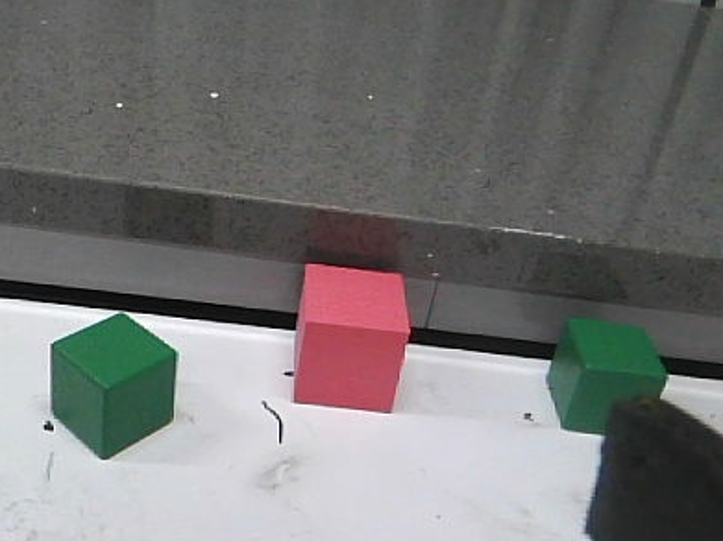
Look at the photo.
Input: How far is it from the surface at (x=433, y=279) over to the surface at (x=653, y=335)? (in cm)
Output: 14.9 cm
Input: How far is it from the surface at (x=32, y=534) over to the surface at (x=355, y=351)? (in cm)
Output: 19.3 cm
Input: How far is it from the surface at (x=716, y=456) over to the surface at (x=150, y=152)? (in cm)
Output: 51.6 cm
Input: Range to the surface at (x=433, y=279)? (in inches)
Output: 22.6 in
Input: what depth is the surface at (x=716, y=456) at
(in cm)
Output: 8.6 cm
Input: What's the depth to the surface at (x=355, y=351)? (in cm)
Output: 51.2 cm
